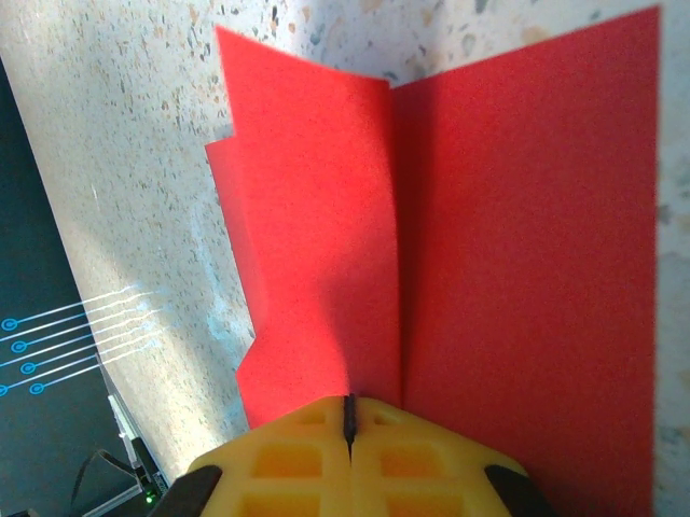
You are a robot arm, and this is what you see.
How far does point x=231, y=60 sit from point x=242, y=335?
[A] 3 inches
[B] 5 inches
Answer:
[A] 3 inches
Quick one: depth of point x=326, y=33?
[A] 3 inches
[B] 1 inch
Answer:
[A] 3 inches
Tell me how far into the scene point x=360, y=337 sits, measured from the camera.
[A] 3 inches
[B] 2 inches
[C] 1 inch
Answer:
[A] 3 inches
